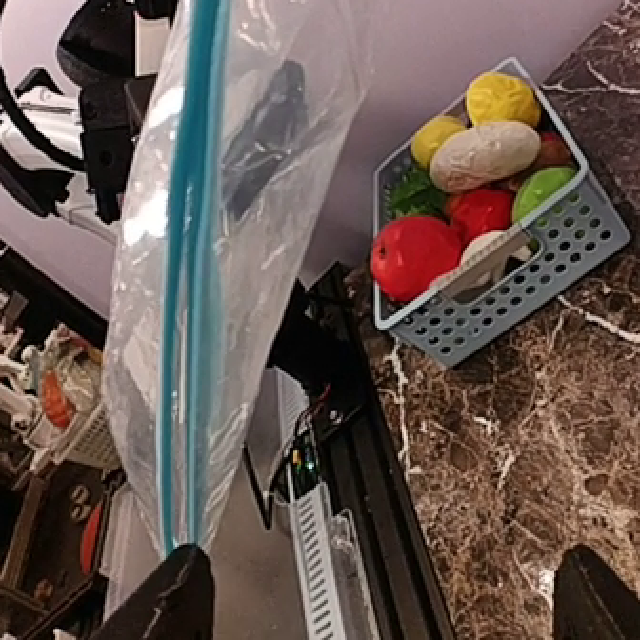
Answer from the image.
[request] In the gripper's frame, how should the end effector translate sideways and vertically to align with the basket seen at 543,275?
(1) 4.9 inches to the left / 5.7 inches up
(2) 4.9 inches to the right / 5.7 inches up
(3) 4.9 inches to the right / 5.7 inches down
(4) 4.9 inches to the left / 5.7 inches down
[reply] 3
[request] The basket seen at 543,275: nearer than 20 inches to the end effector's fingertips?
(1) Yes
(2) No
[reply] 1
